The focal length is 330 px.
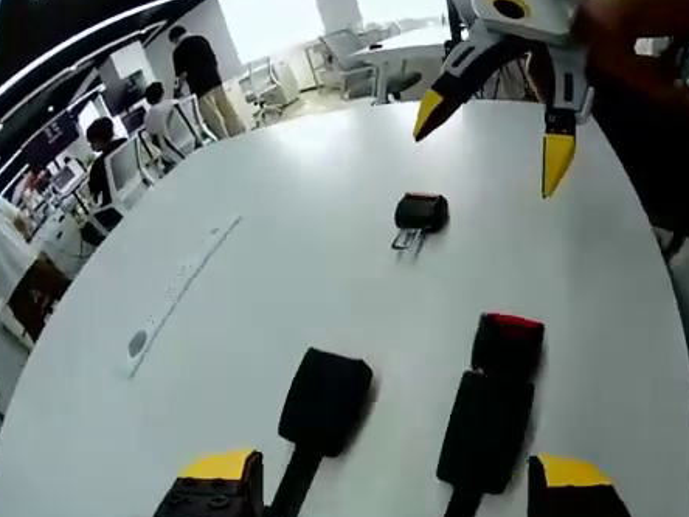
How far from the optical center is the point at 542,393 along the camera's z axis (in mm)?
191

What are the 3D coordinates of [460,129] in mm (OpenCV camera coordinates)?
(199, -239, 537)

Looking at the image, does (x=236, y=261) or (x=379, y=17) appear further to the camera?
(x=379, y=17)

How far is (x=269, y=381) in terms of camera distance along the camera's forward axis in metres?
0.272

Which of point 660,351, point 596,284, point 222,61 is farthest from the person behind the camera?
point 222,61

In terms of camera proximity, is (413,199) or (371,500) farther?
(413,199)

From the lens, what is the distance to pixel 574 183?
1.146 feet

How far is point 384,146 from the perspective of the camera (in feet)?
1.798

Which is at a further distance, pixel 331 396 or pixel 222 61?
pixel 222 61

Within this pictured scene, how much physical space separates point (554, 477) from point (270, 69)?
15.813 ft

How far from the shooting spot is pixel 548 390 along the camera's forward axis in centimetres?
19.1

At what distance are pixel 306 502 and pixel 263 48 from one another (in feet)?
16.627

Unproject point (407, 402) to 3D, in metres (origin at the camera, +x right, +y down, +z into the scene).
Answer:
(0.045, 0.106, 0.222)

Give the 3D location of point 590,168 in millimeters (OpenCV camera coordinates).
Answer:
(347, -146, 367)

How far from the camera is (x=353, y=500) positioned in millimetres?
179

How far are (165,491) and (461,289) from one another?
13.33 inches

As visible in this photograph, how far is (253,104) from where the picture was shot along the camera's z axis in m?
3.820

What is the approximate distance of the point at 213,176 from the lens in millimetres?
716

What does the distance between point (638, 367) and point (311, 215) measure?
41.3cm

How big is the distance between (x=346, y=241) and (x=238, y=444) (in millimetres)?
245

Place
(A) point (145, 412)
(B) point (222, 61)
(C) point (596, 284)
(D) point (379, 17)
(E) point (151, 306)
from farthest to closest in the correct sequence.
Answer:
(B) point (222, 61) → (D) point (379, 17) → (E) point (151, 306) → (A) point (145, 412) → (C) point (596, 284)

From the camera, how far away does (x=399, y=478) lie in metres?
0.182

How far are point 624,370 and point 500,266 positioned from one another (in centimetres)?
15.3
